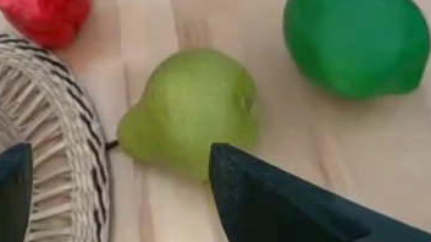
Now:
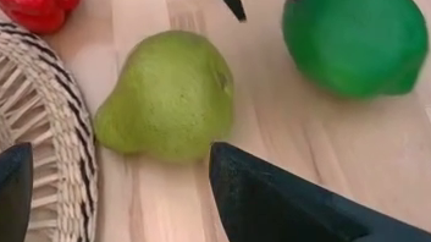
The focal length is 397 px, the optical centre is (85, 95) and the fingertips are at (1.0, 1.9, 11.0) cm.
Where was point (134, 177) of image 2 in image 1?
[143, 184]
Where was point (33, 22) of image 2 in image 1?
[43, 37]
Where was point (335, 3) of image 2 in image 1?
[335, 7]
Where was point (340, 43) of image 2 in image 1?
[341, 46]
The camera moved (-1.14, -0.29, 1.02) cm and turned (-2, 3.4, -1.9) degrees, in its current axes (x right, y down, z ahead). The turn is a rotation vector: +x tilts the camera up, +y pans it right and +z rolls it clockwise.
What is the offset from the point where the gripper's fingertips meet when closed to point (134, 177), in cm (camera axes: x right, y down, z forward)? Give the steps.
Same point in image 1: (143, 184)
Lens distortion: small
Without the rotation = (143, 184) rotated by (2, -3.4, 1.9) degrees = (116, 170)
Shift in x = 116 - 134 = -18 px
Pixels from centre = 116 - 85 = 31 px
Depth = (focal length * move right - pixels from centre * move ahead) / shift = (397 * (-1.14) - 31 * 1.02) / (-18) = (-452.58 - 31.62) / (-18) = -484.2 / (-18) = 26.9 cm
Right of the camera = (x - centre x) * depth / focal length = (134 - 85) * 26.9 / 397 = 3.3 cm
Down from the camera = (y - centre y) * depth / focal length = (177 - 95) * 26.9 / 397 = 5.6 cm
From the fingertips = (right, down, depth) - fingertips = (3.3, 5.6, 26.9) - (1.0, 1.9, 11.0) = (2.3, 3.7, 15.9) cm
Between the fingers? no
